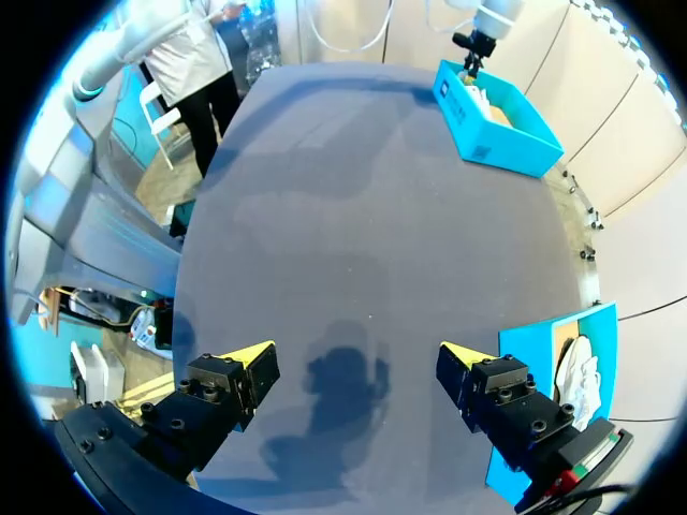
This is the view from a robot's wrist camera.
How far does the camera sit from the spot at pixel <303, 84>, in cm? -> Its depth is about 57.5 cm.
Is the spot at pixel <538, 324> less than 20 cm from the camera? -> No.
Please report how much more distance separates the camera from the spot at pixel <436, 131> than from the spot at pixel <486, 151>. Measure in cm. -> The spot at pixel <436, 131> is 7.4 cm farther back.
